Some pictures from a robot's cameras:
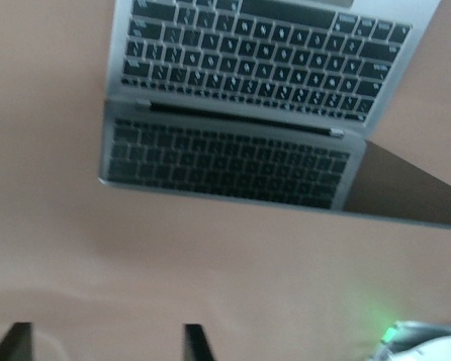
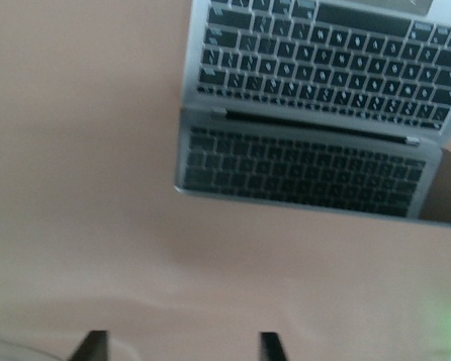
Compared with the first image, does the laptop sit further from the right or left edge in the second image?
left

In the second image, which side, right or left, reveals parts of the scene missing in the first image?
left

